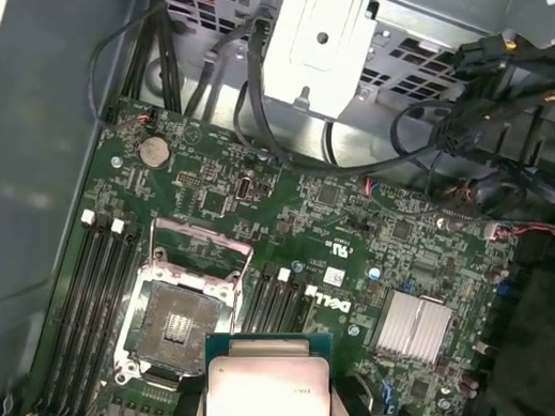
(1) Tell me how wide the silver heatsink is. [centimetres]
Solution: 4.4 cm
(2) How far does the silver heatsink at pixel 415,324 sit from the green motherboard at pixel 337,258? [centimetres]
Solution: 7.2 cm
